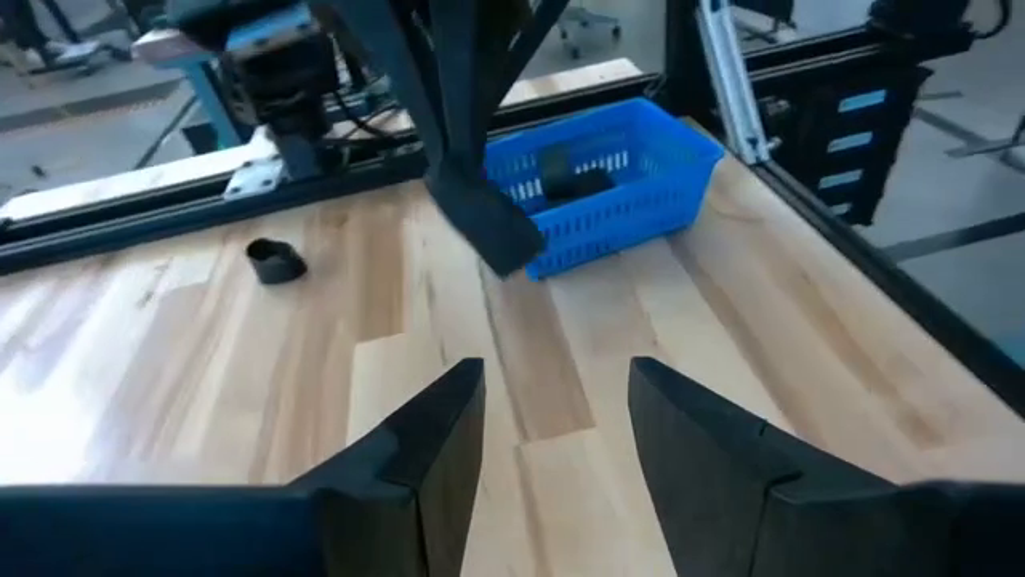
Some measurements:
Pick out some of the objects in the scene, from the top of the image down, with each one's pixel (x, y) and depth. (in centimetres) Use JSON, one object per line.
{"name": "blue plastic basket", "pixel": [662, 167], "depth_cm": 39.2}
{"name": "black cylindrical plastic part", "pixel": [273, 262], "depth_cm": 39.4}

